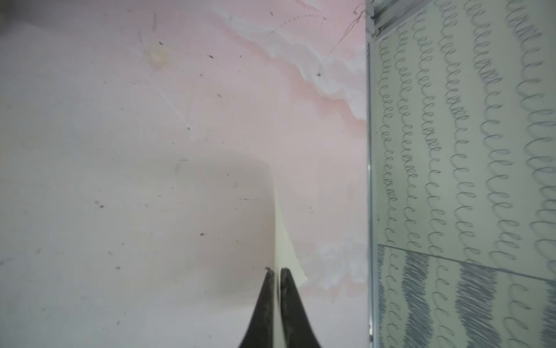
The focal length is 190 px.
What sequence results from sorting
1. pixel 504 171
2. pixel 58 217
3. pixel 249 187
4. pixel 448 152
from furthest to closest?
pixel 448 152 → pixel 504 171 → pixel 249 187 → pixel 58 217

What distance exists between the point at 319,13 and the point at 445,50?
17.7 cm

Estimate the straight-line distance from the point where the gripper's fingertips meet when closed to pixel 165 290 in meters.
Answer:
0.070

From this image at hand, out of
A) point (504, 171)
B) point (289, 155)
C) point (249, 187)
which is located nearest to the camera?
point (249, 187)

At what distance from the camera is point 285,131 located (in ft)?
0.564

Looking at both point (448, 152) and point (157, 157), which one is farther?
point (448, 152)

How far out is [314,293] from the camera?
0.558 ft

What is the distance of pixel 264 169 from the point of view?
157mm

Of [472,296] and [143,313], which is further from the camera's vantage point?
[472,296]

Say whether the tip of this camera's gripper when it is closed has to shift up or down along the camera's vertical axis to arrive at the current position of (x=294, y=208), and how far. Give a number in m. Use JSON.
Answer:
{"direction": "up", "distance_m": 0.020}

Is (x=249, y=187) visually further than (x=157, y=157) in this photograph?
Yes

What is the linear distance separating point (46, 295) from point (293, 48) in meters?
0.227

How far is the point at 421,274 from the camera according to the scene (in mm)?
242

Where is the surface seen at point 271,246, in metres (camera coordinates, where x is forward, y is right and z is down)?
(0.152, -0.003, 0.055)

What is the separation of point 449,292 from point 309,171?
209 millimetres

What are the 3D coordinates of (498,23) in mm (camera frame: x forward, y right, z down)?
(211, 243, -148)

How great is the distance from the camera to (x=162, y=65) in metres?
0.126

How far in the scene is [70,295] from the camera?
0.094m

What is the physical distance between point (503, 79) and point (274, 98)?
0.797ft

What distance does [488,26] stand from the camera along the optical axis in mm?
218

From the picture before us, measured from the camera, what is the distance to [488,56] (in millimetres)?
215

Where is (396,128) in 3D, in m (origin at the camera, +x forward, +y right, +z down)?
(0.294, 0.182, -0.059)

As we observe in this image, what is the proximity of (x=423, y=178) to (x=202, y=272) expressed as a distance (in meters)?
0.277

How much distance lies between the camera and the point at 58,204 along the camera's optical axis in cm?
9.5

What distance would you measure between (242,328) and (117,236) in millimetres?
97

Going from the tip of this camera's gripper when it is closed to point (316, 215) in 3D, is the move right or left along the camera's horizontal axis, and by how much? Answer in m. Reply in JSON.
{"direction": "right", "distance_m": 0.038}

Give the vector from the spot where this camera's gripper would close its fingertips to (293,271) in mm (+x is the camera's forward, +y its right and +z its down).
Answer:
(65, 14, 27)
